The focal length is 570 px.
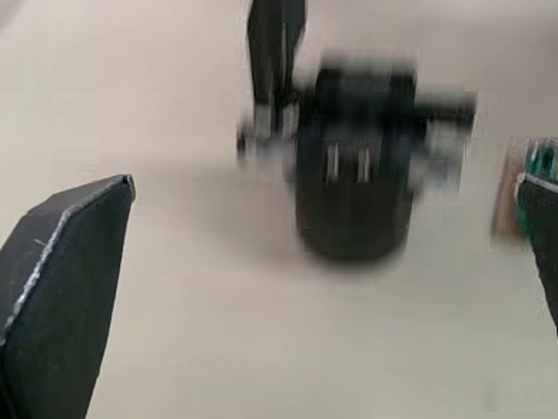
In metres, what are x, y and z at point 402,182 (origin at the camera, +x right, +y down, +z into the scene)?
(0.040, -0.009, 0.183)

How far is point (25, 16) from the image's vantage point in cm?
37.2

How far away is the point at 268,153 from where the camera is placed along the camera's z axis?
7.59 inches

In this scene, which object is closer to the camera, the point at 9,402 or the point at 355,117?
the point at 9,402

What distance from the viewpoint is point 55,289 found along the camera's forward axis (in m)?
0.070

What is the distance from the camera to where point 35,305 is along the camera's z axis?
0.212 ft

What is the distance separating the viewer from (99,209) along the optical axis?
3.34 inches

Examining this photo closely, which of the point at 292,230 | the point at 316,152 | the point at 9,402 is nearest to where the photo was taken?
the point at 9,402

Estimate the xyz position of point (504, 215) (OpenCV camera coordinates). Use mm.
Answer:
(95, 2, 239)

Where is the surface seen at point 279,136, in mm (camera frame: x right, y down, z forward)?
(0, -25, 192)

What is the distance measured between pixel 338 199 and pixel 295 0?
0.213 ft

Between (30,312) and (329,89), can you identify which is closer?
(30,312)

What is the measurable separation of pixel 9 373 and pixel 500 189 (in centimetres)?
23.0

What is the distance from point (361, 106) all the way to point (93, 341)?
0.140 m

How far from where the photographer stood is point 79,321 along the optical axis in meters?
0.077

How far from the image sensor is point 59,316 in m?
0.071

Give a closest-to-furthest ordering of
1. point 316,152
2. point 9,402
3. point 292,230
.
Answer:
point 9,402
point 316,152
point 292,230

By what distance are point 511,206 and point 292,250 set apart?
0.095 m

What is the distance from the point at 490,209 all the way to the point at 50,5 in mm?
314

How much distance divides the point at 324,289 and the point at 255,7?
113 millimetres

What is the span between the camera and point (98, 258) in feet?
0.275

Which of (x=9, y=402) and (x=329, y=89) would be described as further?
(x=329, y=89)

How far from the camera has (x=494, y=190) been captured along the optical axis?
9.89 inches
